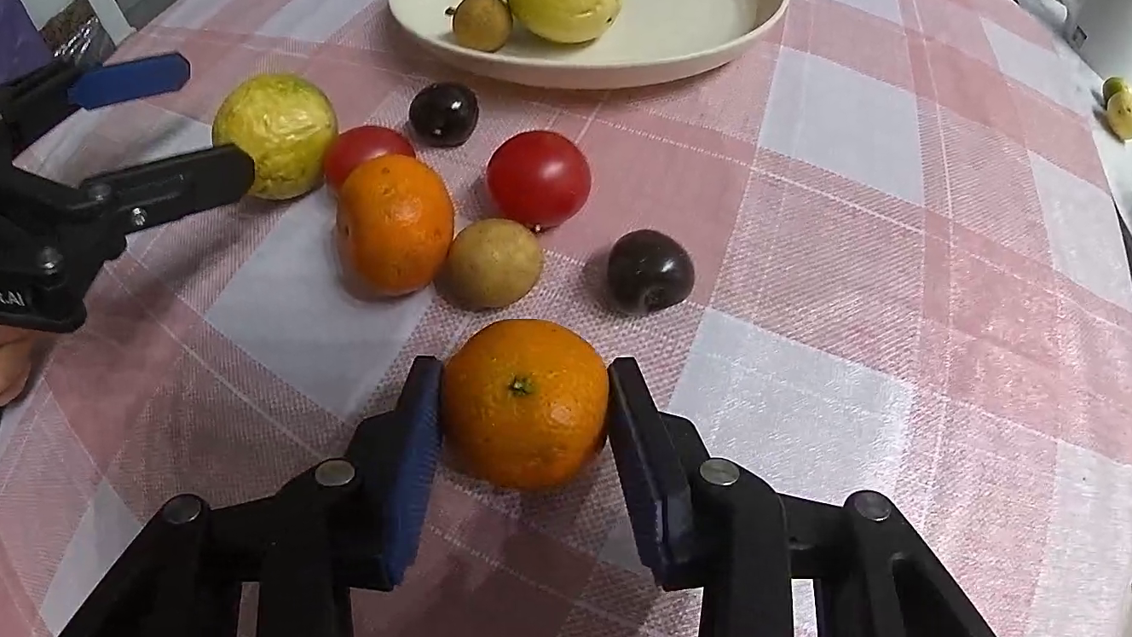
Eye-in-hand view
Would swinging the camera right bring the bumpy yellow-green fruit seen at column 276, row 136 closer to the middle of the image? no
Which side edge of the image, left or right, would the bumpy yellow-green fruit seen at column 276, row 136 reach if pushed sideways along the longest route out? right
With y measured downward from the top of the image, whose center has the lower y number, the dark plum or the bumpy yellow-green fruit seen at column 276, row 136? the bumpy yellow-green fruit
